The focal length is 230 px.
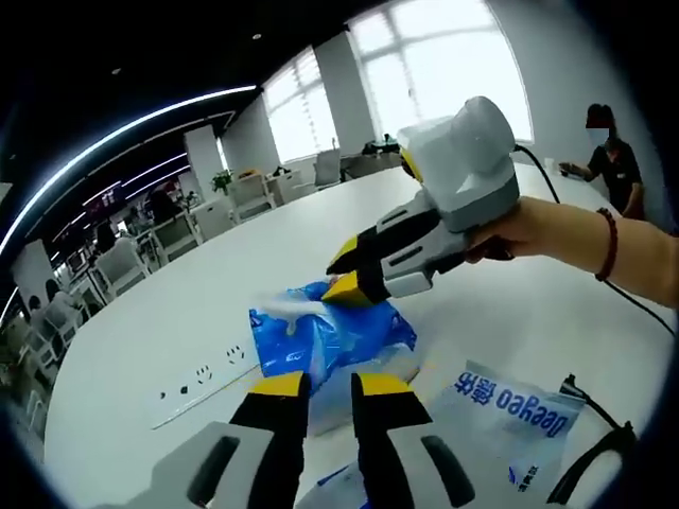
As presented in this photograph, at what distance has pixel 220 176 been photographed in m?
3.09

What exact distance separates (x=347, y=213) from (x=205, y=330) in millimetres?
423

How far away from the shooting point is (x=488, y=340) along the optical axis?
0.16m

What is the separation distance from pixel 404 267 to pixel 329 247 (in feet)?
0.82

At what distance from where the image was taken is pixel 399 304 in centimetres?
23.1

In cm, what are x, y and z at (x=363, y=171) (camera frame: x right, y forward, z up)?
(28.9, 220.6, 103.6)

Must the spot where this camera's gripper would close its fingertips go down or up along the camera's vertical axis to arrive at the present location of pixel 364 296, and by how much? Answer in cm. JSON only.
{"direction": "up", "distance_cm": 2.8}

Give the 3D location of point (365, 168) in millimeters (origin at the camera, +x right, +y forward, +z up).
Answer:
(305, 2150, 1049)

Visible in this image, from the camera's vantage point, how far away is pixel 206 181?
4.53 metres

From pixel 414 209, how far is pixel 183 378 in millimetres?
303

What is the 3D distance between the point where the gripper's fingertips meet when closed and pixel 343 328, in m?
0.04

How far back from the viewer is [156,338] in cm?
26.1

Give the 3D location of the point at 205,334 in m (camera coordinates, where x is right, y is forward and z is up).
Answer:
(-0.174, 0.253, -0.087)

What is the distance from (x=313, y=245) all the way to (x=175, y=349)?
299 millimetres

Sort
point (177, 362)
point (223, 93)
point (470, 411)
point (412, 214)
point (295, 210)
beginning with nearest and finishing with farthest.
point (470, 411)
point (412, 214)
point (177, 362)
point (295, 210)
point (223, 93)

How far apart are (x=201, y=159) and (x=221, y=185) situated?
7.613 ft

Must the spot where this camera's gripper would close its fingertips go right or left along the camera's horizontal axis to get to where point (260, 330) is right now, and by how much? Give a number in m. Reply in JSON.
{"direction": "left", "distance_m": 0.064}

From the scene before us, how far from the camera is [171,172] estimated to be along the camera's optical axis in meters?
4.19

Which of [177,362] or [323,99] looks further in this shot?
[323,99]

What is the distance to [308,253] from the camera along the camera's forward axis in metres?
0.39

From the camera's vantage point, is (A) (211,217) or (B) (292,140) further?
(B) (292,140)

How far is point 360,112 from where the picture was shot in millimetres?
2249

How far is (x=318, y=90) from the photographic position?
2577 millimetres

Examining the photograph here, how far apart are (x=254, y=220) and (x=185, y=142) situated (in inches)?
217.55

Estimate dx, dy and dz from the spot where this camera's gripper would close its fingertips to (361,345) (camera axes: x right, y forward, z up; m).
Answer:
(0.020, 0.026, -0.003)

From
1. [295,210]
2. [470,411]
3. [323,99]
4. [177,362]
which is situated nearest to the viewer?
[470,411]
